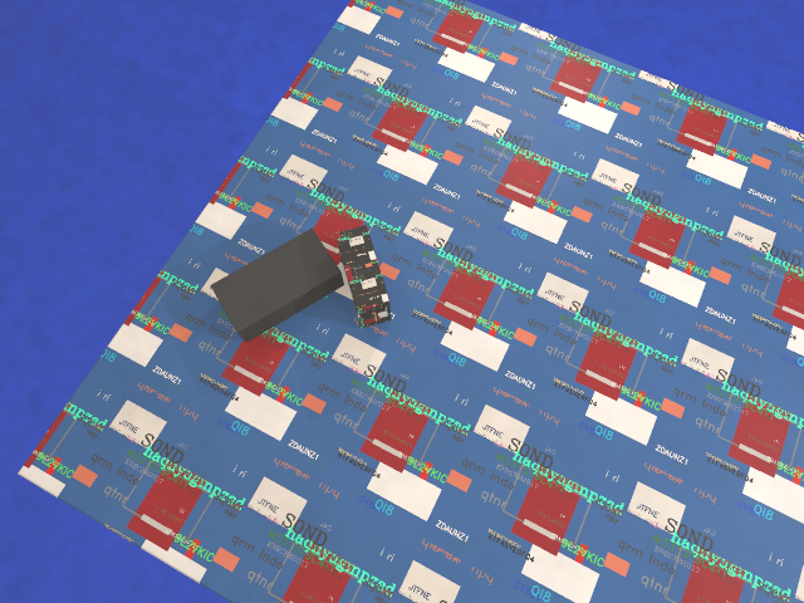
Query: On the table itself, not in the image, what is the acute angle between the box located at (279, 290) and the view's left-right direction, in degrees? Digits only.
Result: 33
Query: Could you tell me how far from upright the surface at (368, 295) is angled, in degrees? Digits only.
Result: 90
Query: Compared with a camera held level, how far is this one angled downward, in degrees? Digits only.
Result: 71
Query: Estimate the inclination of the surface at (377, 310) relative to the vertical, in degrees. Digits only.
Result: 1
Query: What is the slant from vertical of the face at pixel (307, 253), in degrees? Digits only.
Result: 90
